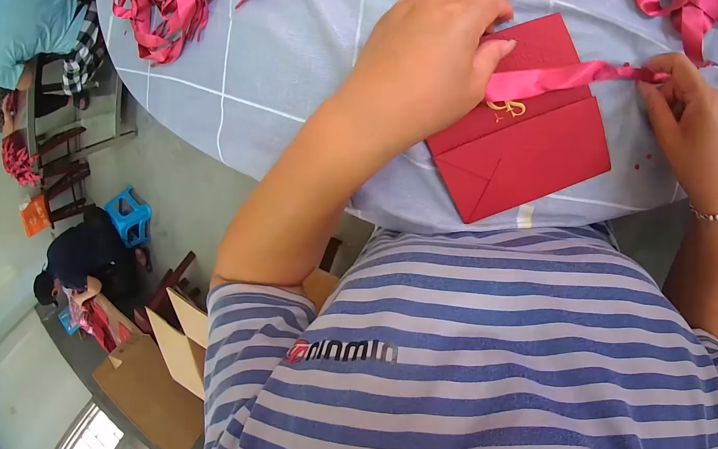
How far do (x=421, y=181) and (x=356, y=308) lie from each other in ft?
0.42

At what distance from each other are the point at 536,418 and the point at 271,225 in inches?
7.43

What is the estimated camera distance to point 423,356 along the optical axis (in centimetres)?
15.9

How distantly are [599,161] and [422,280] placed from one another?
17.8 cm

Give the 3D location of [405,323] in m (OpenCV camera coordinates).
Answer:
(0.025, 0.057, 0.174)

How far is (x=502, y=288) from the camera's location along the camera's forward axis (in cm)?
17.6

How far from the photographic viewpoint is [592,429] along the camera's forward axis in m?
0.10

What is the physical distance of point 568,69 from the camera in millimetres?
176

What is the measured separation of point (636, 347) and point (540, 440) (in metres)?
0.09

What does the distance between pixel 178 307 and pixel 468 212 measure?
0.67 metres

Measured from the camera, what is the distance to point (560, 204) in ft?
0.75

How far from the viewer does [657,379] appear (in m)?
0.10

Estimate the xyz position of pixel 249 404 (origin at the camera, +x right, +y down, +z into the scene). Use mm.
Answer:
(-70, 104, 159)

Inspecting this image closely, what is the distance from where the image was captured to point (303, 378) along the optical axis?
0.539 feet

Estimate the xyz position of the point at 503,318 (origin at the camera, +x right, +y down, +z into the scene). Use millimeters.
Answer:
(80, 55, 163)

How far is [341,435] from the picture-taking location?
0.431 feet

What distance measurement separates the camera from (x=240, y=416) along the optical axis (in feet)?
0.50
